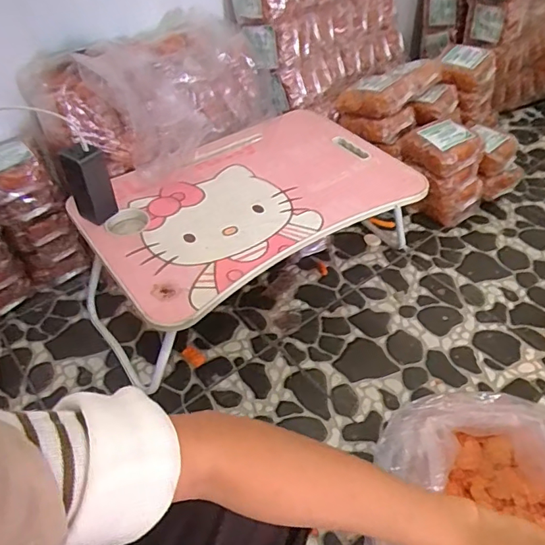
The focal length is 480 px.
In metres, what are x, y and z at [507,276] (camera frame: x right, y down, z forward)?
(0.518, 0.009, 1.052)

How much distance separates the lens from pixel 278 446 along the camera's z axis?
0.343 m

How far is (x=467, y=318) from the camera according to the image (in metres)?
0.976

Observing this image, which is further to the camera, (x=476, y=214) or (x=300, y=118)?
(x=476, y=214)

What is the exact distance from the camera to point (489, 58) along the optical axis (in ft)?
3.752

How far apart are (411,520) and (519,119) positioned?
147.0cm

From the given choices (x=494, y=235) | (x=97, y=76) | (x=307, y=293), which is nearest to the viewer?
(x=97, y=76)

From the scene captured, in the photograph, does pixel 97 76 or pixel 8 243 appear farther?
pixel 8 243

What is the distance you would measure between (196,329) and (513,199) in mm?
872

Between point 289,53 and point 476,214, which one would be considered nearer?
point 289,53

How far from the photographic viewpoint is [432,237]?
113.3 centimetres

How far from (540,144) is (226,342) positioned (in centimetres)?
111.8

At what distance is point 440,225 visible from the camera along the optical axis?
116.4 centimetres

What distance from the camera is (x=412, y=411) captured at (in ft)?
2.006

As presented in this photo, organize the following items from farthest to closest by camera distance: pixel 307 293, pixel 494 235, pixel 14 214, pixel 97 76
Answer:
pixel 494 235, pixel 307 293, pixel 14 214, pixel 97 76

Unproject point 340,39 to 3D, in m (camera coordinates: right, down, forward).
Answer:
(0.161, -0.552, 1.132)

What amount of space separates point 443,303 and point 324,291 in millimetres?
251

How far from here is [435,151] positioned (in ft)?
3.394

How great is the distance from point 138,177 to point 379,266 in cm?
55.0

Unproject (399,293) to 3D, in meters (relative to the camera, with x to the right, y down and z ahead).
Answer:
(0.271, 0.044, 1.016)

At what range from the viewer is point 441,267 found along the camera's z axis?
1069 millimetres

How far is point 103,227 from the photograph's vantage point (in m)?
0.770

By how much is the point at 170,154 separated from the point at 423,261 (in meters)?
0.617
